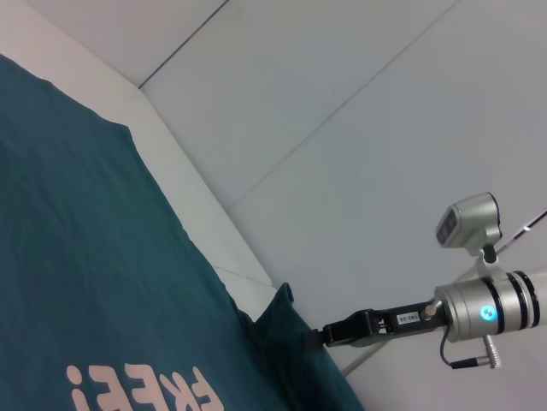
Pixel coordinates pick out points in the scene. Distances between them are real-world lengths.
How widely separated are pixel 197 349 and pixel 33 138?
27.7 cm

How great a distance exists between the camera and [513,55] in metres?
0.871

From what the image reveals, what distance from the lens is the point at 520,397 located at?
756 millimetres

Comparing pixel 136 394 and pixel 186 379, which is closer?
pixel 136 394

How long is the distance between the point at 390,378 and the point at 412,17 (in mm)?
635

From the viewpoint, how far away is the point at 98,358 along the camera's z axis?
37.4 centimetres

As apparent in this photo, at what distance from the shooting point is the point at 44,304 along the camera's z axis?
0.370 metres

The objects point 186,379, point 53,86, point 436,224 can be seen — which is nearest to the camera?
point 186,379

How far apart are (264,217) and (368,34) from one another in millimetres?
395

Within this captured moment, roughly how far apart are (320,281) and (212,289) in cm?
31.7

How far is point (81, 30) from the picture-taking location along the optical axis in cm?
100.1

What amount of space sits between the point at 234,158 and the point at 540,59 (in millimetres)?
564

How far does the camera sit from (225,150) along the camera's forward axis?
1.063 m

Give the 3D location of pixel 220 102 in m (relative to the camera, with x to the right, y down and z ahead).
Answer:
(-0.099, -0.223, 1.090)

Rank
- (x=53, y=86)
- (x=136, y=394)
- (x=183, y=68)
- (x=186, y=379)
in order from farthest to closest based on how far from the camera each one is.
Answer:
(x=183, y=68), (x=53, y=86), (x=186, y=379), (x=136, y=394)

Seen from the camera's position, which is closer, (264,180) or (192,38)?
(264,180)

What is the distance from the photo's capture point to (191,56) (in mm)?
1141

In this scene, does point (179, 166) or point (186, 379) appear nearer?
point (186, 379)

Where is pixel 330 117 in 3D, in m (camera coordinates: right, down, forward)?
(0.117, -0.173, 0.983)

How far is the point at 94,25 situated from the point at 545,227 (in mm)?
870

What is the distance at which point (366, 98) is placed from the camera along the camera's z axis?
3.156ft

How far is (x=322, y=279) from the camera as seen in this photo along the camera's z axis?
917 mm

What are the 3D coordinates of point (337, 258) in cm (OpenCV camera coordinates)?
(12.1, 8.6, 91.5)
